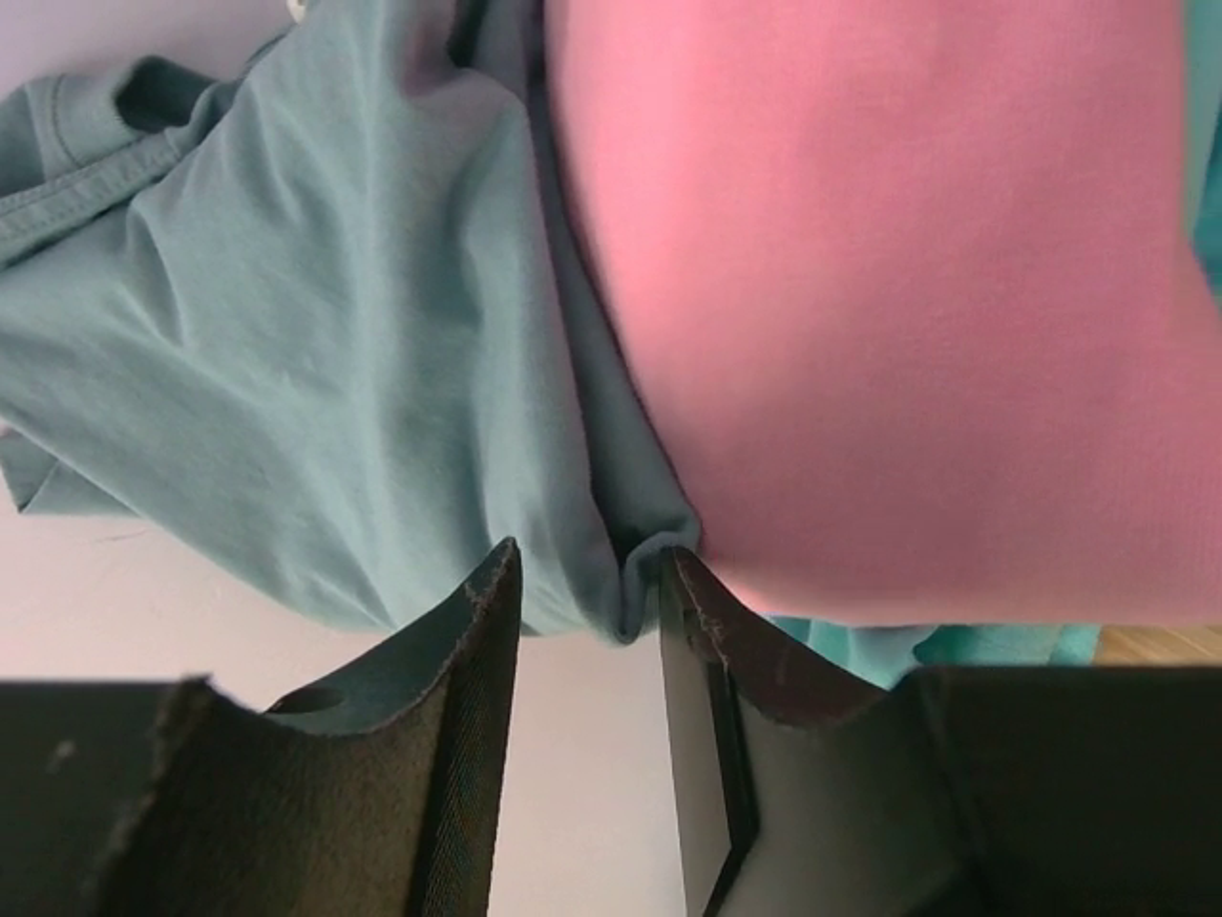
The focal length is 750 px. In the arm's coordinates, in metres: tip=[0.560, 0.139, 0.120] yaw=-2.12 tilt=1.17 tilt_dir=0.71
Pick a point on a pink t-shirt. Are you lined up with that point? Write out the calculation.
Pink t-shirt: at (909, 304)
Going straight down, the gripper lands at: (595, 554)
Offset right in the picture ≈ 0.037 m
Offset up in the picture ≈ 0.061 m
Picture right, in the arm's axes = (cos(yaw), sin(yaw)) = (cos(-2.12), sin(-2.12)) = (-0.522, -0.853)
Picture up, in the arm's axes = (-sin(yaw), cos(yaw)) = (0.853, -0.522)
Move = offset right · picture right + offset up · picture up = 0.037 · (-0.522, -0.853) + 0.061 · (0.853, -0.522) = (0.033, -0.063) m
Target = tip + move = (0.560, 0.139) + (0.033, -0.063) = (0.593, 0.076) m
Distance to move = √(0.033² + (-0.063)²) = 0.071 m
Lined up (within 0.02 m)? 0.071 ≥ 0.02, so no
